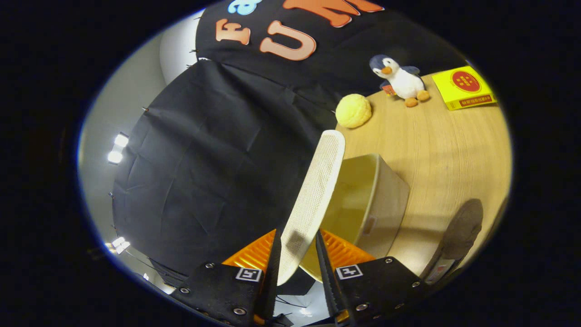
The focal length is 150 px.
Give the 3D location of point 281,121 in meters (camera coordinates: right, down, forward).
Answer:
(-0.101, -0.398, 1.019)

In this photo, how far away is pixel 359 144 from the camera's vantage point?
1.788 ft

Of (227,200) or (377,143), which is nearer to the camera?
(377,143)

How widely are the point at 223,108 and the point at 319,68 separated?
2.211 ft

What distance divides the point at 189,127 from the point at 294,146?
73.3 cm

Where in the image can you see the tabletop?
[436,145]

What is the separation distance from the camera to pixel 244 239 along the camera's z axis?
80.0 centimetres

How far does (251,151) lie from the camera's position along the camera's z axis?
898 mm

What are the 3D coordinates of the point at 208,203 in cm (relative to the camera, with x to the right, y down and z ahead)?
(-49.6, 22.3, 73.1)

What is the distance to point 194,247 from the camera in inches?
24.65

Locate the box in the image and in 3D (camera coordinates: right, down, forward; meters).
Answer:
(376,204), at (0.124, 0.061, 0.197)

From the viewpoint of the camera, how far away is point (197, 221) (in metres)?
0.677

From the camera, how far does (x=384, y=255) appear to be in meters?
0.235

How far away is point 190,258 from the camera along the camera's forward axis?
584 millimetres

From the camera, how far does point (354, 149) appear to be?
22.07 inches

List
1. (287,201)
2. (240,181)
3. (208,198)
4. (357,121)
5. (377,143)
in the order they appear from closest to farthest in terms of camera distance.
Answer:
1. (377,143)
2. (357,121)
3. (208,198)
4. (240,181)
5. (287,201)

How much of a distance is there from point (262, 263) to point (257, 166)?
86.1 cm

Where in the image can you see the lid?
(313, 200)

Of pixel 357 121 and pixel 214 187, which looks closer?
pixel 357 121

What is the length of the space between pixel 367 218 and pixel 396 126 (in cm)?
40.4
